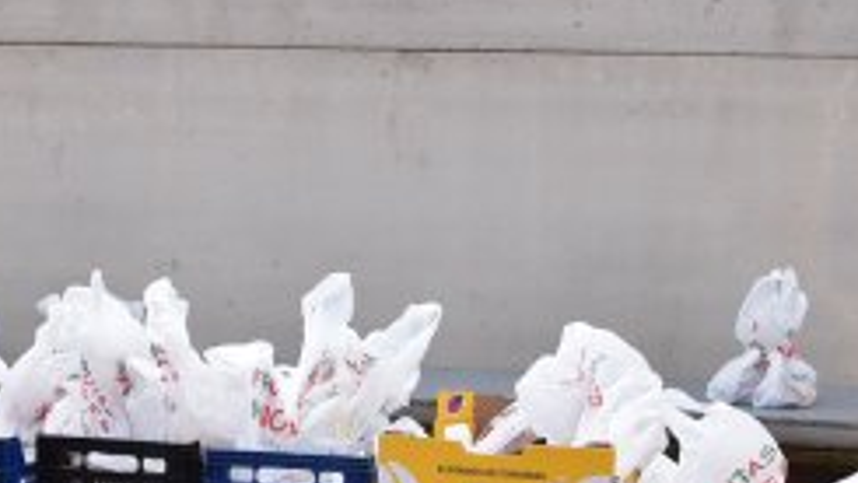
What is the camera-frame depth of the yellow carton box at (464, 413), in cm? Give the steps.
Opposite edges: (432, 402), (506, 408)
Actual size across the view ~ 16.2 cm
Apparent size = sqrt((506 - 432)**2 + (408 - 402)**2) = 74 px
Focal length ~ 1640 px
Depth = focal length * actual size / apparent size = 1640 * 16.2 / 74 = 359.0 cm
